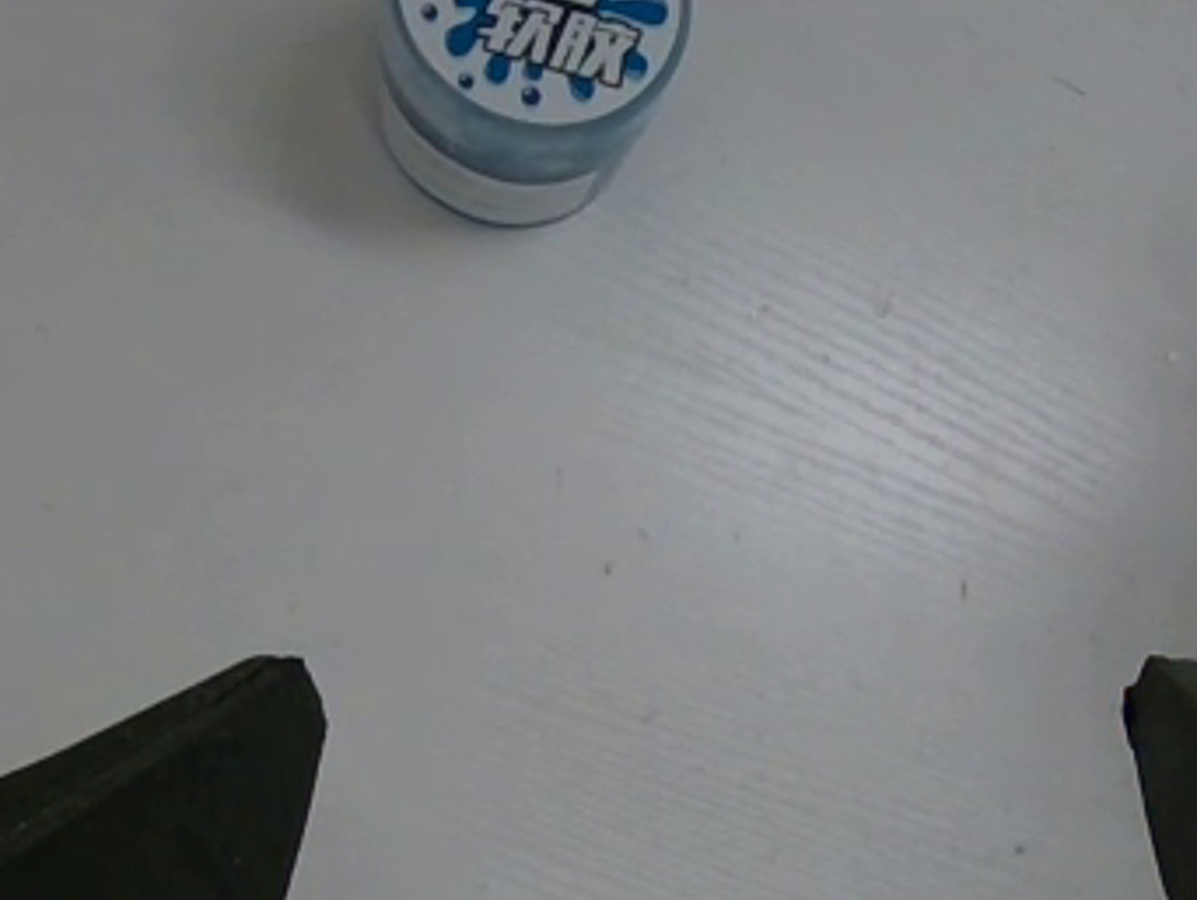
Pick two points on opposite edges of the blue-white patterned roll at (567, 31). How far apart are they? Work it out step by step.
Actual size ≈ 6.3 cm
Edges: (379, 31), (687, 31)
Size in the image = 687 − 379 = 308 px
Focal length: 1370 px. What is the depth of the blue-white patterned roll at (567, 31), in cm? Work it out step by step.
Depth = focal length × actual size / size in the image = 1370 × 6.3 / 308 = 28.0 cm
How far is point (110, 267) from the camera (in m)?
0.319
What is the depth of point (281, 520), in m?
0.327
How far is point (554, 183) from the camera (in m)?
0.311
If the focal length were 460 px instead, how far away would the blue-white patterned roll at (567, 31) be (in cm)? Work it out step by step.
Depth = focal length × actual size / size in the image = 460 × 6.3 / 308 = 9.4 cm
